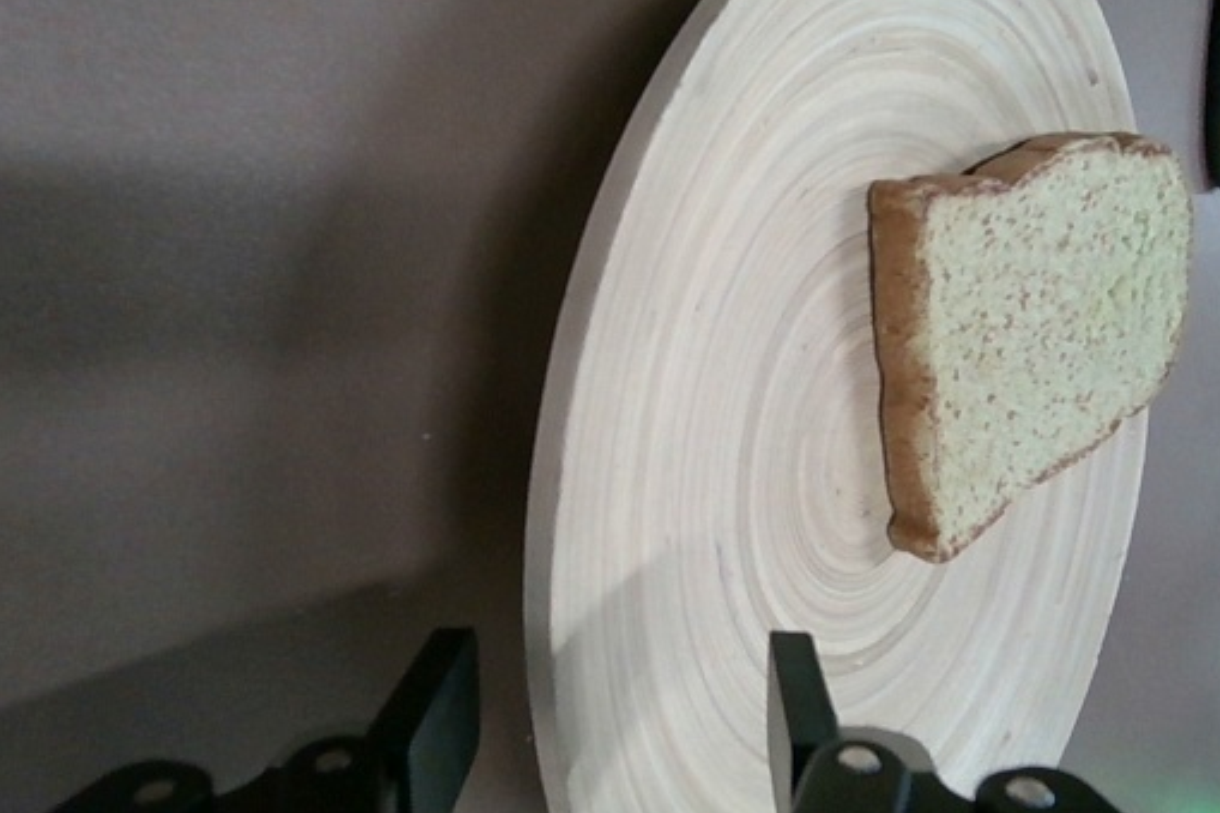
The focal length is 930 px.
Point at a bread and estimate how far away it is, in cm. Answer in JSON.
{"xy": [1031, 274], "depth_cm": 28.1}
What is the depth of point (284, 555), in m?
0.167
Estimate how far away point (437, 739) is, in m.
0.135
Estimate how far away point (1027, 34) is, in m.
0.266
